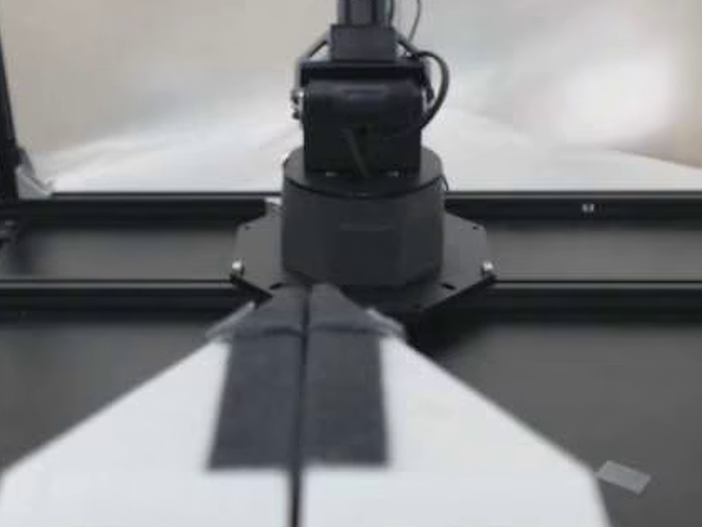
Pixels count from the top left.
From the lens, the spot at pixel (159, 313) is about 79.8 centimetres away.
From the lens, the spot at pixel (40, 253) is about 89.9 centimetres away.
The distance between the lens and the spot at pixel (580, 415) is 67.4 centimetres.
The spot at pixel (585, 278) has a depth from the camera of 81.7 centimetres.
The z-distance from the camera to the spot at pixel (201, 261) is 88.1 centimetres.
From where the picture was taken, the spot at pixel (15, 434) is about 65.6 centimetres away.
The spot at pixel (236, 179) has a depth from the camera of 101.8 centimetres.
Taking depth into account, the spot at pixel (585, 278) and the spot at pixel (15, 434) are 43.1 centimetres apart.
